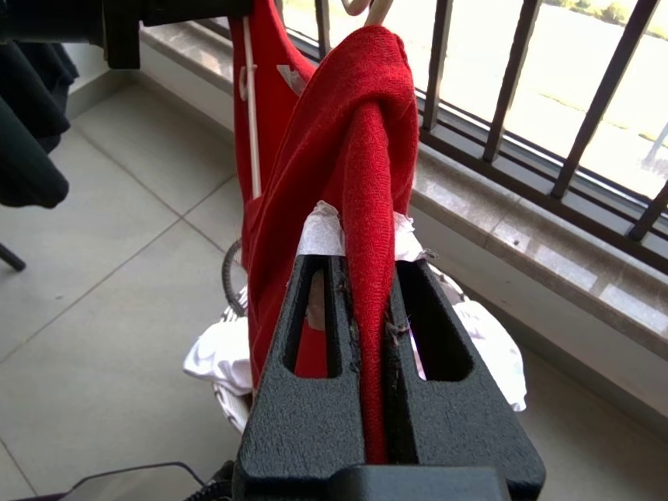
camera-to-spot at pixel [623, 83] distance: 68 cm.
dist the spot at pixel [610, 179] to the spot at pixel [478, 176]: 21 cm.
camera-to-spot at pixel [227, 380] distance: 70 cm.
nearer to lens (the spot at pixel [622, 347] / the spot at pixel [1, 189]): The spot at pixel [1, 189].
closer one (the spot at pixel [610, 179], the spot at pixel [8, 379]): The spot at pixel [610, 179].
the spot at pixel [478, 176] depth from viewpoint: 92 cm.
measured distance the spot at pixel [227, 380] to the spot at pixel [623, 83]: 67 cm.
